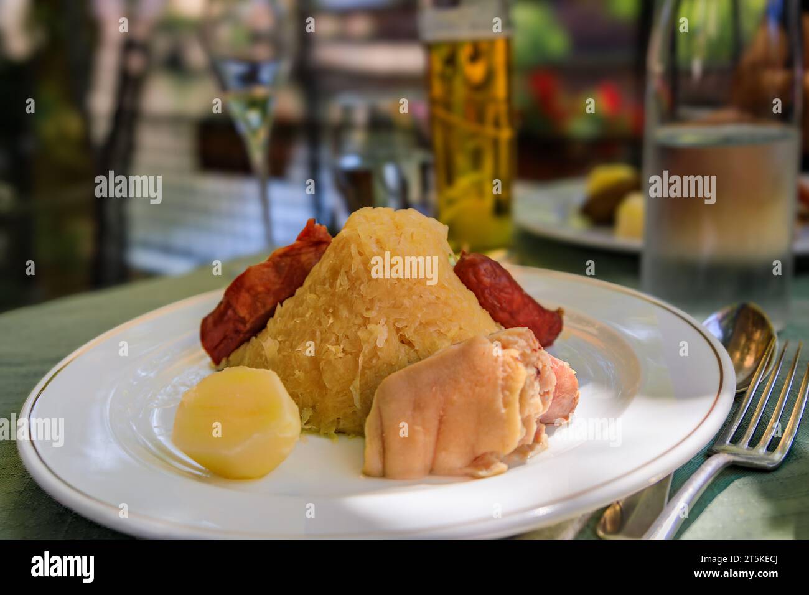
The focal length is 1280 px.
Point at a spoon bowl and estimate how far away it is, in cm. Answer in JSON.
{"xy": [743, 338], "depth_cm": 57.6}
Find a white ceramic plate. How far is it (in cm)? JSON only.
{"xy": [328, 476], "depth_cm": 45.7}
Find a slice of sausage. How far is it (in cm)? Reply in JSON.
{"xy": [261, 292], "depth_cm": 54.9}
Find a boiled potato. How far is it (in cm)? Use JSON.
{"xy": [238, 422], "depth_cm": 45.8}
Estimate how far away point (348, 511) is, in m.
0.408
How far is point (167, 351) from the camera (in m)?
0.568
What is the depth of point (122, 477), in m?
0.436
